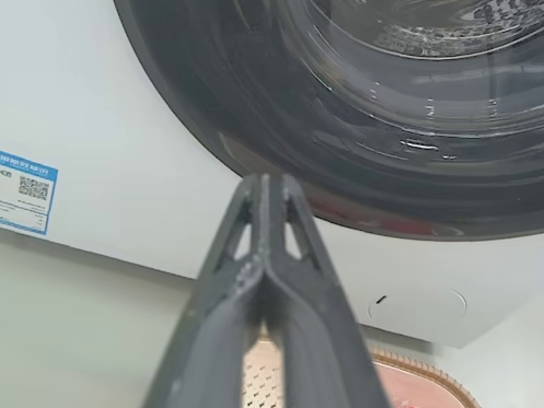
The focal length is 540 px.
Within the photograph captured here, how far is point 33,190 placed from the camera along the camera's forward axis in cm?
54.7

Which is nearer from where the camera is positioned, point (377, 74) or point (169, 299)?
point (377, 74)

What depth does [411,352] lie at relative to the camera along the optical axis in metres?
0.741

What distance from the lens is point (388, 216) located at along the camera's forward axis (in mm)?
478

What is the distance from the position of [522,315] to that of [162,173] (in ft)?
2.269

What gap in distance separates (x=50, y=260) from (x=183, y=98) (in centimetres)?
27.7

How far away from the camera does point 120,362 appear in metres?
0.547

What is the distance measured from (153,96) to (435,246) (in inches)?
12.73

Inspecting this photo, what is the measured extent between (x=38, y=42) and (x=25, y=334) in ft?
0.927

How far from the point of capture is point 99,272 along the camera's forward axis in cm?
59.7

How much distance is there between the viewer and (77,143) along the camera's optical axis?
494mm

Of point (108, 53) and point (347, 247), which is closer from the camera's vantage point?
point (108, 53)

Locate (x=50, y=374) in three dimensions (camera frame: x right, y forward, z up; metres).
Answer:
(-0.209, 0.506, -0.161)

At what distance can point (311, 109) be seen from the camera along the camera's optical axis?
0.423 meters

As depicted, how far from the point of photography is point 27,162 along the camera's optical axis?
0.522 meters

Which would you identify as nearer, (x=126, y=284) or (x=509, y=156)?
(x=509, y=156)

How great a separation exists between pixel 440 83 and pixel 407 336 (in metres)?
0.404

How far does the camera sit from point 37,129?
486 millimetres

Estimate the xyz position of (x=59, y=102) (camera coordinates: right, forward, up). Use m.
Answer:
(-0.186, 0.460, 0.090)

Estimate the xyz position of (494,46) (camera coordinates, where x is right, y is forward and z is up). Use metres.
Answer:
(0.180, 0.428, 0.128)

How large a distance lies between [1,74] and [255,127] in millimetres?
224
